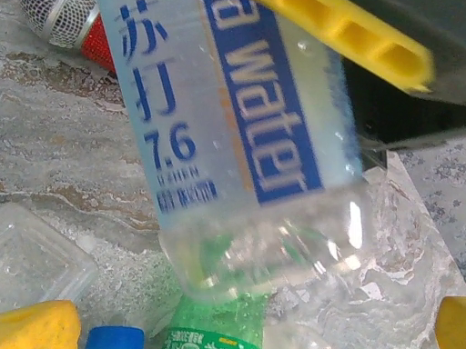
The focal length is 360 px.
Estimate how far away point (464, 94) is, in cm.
8.2
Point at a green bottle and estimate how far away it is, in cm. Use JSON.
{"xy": [212, 348], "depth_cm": 19.6}
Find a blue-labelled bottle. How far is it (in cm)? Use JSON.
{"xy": [237, 100], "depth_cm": 8.9}
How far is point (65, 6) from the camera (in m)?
0.231
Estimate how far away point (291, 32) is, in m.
0.087
